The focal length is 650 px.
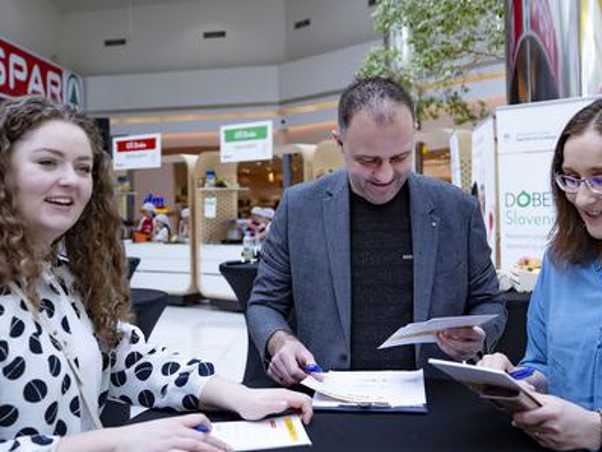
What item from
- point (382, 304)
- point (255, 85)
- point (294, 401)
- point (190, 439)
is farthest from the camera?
point (255, 85)

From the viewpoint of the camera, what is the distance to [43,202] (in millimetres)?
1262

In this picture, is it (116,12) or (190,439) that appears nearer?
(190,439)

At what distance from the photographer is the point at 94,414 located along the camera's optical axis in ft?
4.20

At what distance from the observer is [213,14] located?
17.0 meters

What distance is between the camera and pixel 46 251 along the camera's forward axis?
134 centimetres

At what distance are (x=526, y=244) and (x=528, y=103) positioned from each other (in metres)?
0.82

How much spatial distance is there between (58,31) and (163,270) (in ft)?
33.4

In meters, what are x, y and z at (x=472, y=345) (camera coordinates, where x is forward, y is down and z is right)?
(1.66, 0.30, 0.44)

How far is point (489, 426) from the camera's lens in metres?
1.25

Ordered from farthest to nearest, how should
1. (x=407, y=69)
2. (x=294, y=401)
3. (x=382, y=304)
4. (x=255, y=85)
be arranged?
(x=255, y=85), (x=407, y=69), (x=382, y=304), (x=294, y=401)

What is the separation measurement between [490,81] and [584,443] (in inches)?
485

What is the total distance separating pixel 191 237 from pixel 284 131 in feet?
25.0

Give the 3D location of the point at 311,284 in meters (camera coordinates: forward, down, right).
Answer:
(1.99, 0.18, 0.03)

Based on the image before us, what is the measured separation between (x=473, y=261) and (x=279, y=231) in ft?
2.03

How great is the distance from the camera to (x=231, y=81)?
656 inches

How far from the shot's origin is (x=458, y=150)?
5.84 meters

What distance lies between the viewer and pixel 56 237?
135 cm

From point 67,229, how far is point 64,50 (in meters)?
17.7

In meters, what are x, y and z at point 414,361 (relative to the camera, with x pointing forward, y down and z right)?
(1.94, 0.40, 0.34)

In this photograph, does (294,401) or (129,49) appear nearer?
(294,401)

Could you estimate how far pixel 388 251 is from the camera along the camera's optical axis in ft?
6.51

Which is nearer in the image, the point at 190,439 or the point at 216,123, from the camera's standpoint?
the point at 190,439
